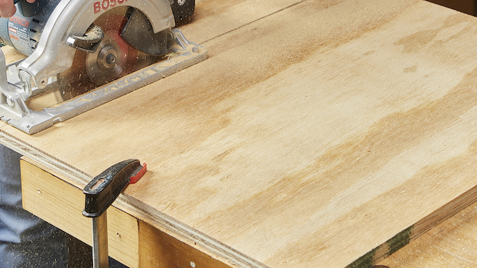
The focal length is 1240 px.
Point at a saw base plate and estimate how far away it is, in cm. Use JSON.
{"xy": [79, 102], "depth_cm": 127.5}
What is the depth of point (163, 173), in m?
1.167
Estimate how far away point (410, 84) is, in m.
1.324
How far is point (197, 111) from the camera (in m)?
1.274
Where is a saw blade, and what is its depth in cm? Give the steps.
Location: (104, 57)
Edge pixels: (64, 98), (128, 8)
Span in the image = sqrt((128 - 64)^2 + (98 - 8)^2) = 110 px
Real span ≈ 11.8 cm
Distance from the camera = focal length * real span / span in the image = 1240 * 11.8 / 110 = 133.0 cm
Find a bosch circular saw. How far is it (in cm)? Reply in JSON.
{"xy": [82, 27], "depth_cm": 126.9}
